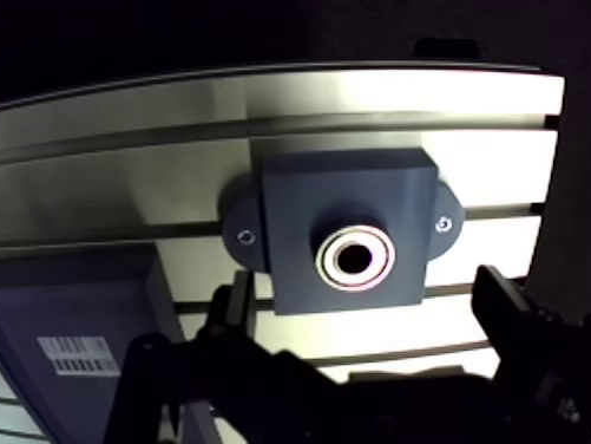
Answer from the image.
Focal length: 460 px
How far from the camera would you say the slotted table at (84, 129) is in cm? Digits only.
19.3

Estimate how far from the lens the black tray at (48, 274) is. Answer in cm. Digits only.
21.1

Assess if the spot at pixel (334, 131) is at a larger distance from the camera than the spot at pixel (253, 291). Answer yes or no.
Yes.

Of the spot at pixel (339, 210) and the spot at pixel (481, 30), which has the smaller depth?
spot at pixel (339, 210)

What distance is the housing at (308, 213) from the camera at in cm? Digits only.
19.2

